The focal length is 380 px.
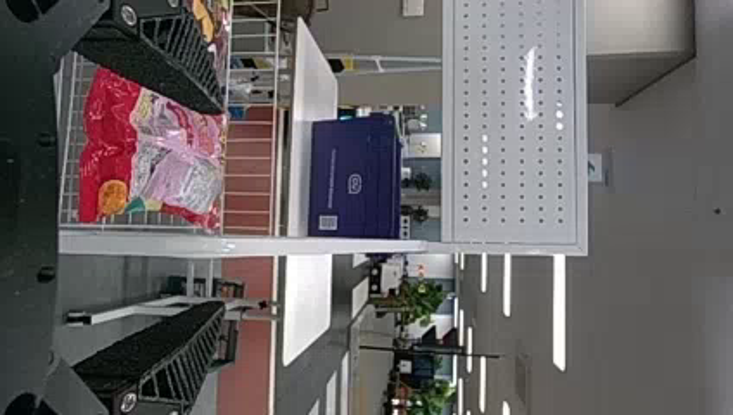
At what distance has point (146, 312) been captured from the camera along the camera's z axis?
1.481 meters

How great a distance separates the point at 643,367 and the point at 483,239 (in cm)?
264.0

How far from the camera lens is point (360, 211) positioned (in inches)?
54.48

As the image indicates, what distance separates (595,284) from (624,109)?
4.525 feet

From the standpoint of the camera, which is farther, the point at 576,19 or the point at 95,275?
the point at 95,275

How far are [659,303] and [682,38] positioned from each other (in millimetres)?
1513

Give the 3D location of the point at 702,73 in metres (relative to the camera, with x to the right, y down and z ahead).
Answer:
(1.748, -0.700, 1.970)

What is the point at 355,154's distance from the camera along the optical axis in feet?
4.628

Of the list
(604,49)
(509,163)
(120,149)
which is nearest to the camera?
(120,149)

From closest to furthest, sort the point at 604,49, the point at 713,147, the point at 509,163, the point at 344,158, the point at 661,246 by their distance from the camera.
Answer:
the point at 509,163
the point at 344,158
the point at 713,147
the point at 604,49
the point at 661,246

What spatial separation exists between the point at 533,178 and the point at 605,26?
84.67 inches

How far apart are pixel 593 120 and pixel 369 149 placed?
2380mm

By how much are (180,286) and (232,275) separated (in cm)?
29.7

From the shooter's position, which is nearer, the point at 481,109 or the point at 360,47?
the point at 481,109

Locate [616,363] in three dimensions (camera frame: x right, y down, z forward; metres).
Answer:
(1.767, 1.145, 2.691)

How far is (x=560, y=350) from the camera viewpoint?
142.20 inches

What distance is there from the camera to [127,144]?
326 millimetres

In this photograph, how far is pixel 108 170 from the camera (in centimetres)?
32.7

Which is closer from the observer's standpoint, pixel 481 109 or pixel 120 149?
pixel 120 149

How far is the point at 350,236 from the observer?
1384 mm

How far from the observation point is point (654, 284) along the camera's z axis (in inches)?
90.47

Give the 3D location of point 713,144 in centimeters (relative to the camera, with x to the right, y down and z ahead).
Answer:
(172.5, -31.1, 188.4)

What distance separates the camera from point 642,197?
2.452 meters
